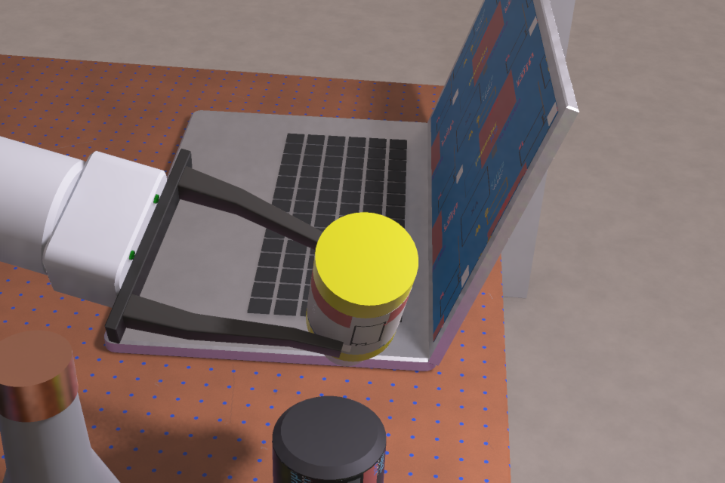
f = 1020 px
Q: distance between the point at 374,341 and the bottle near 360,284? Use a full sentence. The distance from the point at 374,341 to the bottle near 360,284 is 50 mm.
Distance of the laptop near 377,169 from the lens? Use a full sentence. In camera coordinates, the laptop near 377,169 has a depth of 899 mm.
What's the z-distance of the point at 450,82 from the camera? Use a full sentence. Looking through the camera, the point at 450,82 is about 925 mm away.
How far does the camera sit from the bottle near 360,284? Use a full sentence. Relative to the camera, the bottle near 360,284 sits at a depth of 472 mm.
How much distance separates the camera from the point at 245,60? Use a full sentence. From the lens, the point at 245,60 is about 2946 mm away.
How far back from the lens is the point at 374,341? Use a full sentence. The range from the camera to the point at 374,341 is 511 mm.
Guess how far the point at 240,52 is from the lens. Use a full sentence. Measured from the camera, the point at 240,52 is 2991 mm away.
